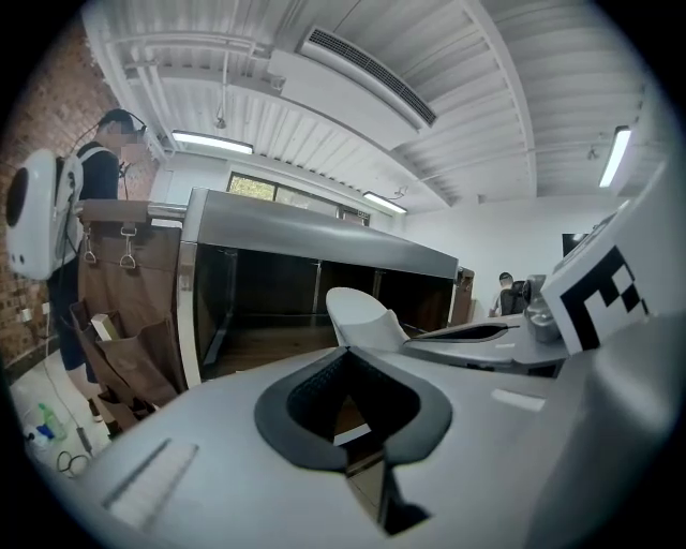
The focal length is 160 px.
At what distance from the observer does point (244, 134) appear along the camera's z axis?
1.832m

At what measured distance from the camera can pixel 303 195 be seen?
10.931 ft

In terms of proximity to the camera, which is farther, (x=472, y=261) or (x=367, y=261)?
(x=472, y=261)

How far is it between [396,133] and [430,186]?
5.226 feet

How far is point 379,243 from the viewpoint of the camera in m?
0.328

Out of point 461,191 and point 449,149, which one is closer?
point 449,149

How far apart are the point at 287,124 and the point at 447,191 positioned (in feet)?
10.469

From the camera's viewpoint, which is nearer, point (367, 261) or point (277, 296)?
point (367, 261)

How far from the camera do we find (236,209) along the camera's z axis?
0.648 feet

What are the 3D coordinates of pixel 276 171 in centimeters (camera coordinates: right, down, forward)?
(-126.8, -184.2, 265.1)

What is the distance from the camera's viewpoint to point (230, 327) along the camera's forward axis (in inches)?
16.70

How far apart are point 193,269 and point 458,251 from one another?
384.0cm

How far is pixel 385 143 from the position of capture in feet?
5.303

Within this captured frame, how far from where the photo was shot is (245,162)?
7.611 feet

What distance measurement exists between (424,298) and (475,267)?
9.895 feet

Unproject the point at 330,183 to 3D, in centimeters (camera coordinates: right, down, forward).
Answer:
(-26.9, -182.1, 323.3)

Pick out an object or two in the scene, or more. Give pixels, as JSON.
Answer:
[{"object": "slipper", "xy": [362, 318]}]

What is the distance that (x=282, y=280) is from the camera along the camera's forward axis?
64.5cm
